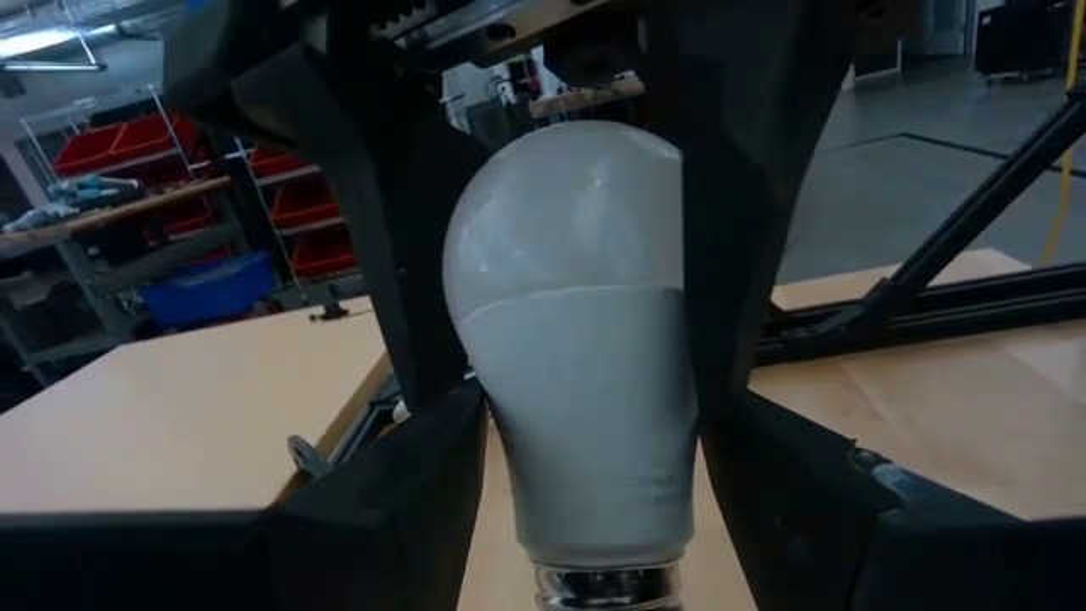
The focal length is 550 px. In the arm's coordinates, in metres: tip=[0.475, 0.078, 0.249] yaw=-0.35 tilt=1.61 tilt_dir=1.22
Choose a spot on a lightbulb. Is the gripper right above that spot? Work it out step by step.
Lightbulb: at (569, 340)
Where the gripper would land: (597, 405)
Gap right in the picture ≈ -0.001 m
Gap up in the picture ≈ -0.020 m (as if seen from straight overhead; perspective puts the point's pixel above the landing spot)
Picture right, in the arm's axes = (cos(yaw), sin(yaw)) = (cos(-0.35), sin(-0.35)) = (0.939, -0.343)
Picture up, in the arm's axes = (-sin(yaw), cos(yaw)) = (0.343, 0.939)
Move = gap right × picture right + gap up × picture up = -0.001 × (0.939, -0.343) + (-0.020) × (0.343, 0.939) = (-0.008, -0.018) m
New position = tip + move = (0.475, 0.078) + (-0.008, -0.018) = (0.467, 0.060) m
Distance to move = √((-0.008)² + (-0.018)²) = 0.01970 m
Lined up (within 0.02 m)? 0.01970 < 0.02, so yes
